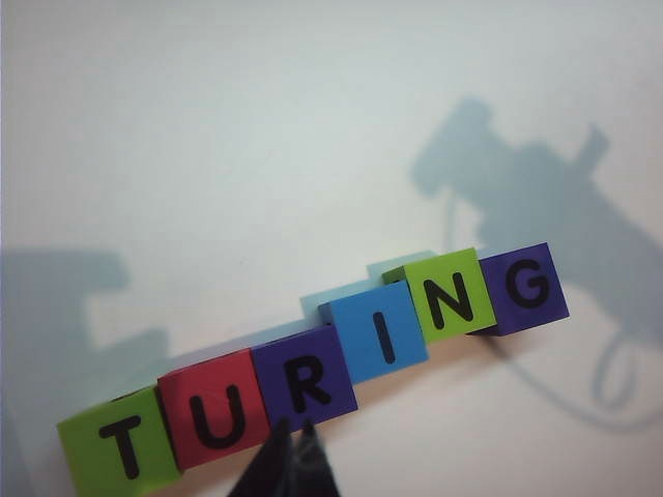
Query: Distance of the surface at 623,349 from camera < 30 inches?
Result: Yes
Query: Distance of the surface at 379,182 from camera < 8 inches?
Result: No
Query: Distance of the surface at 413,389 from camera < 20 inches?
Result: Yes
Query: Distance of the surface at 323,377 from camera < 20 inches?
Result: Yes
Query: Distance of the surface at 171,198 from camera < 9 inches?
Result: No
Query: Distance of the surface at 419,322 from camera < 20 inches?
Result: Yes
